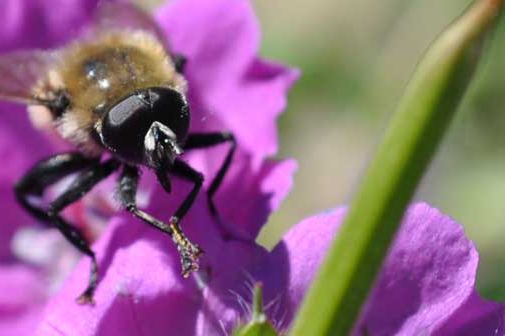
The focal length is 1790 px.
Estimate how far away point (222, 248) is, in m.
0.078
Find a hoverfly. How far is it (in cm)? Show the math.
Location: (107, 121)
Edge pixels: (53, 52), (200, 253)
Size in the image = sqrt((200 - 53)**2 + (253 - 52)**2) = 249 px
Physical size ~ 1.2 cm
Distance = focal length * physical size / size in the image = 1790 * 1.2 / 249 = 8.6 cm
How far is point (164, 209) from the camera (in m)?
0.081
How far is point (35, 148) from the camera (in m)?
0.097
